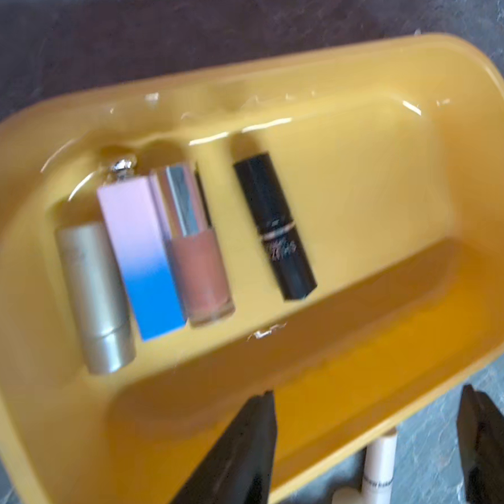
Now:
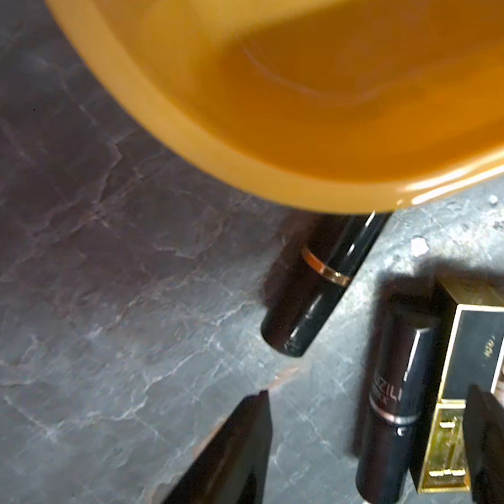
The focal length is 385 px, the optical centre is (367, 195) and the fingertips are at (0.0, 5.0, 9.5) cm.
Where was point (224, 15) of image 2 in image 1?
[113, 383]
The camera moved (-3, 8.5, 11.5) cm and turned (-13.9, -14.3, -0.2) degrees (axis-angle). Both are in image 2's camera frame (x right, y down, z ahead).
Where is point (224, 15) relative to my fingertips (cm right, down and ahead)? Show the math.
Same point in image 1: (113, 383)
Lens distortion: small, but non-square pixels can throw off triangulation
Depth by eye ≈ 11.2 cm
Right of the camera ≈ -4.2 cm
Down from the camera ≈ -4.9 cm
From the fingertips = (right, down, depth) - fingertips = (-4.2, -4.9, 11.2) - (0.0, 5.0, 9.5) = (-4.2, -9.9, 1.7) cm
Would closing now pinch that exact spot? no
